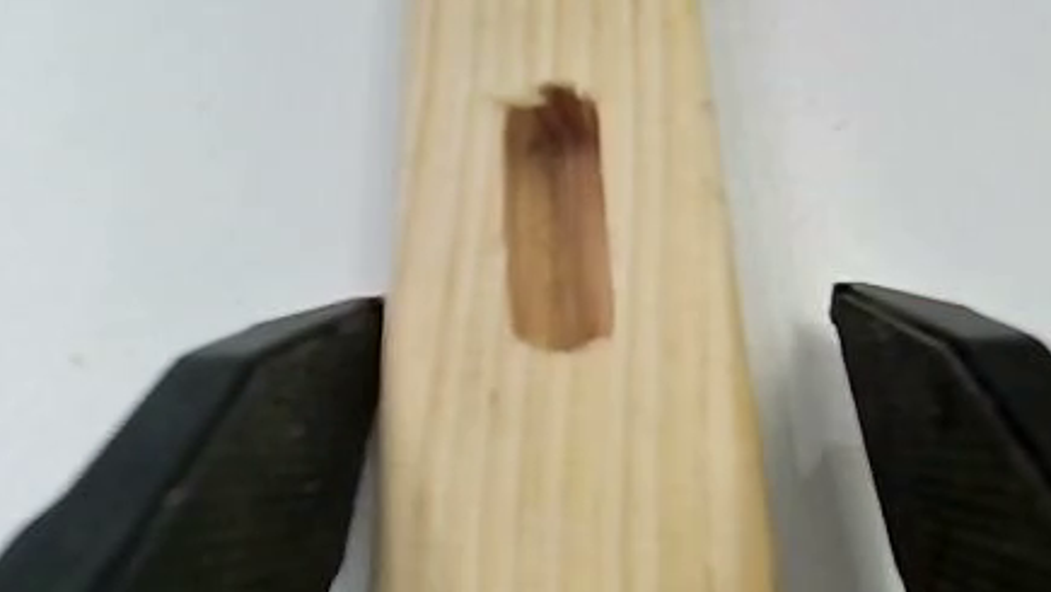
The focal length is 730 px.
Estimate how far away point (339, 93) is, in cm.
12.5
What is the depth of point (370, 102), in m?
0.126
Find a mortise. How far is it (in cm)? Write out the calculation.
Location: (556, 196)
Opposite edges: (505, 221), (604, 213)
Size in the image = √((604 − 505)² + (221 − 213)²) = 99 px
Real size ≈ 1.2 cm
Depth = focal length × real size ÷ size in the image = 730 × 1.2 ÷ 99 = 8.8 cm
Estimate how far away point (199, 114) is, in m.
0.120
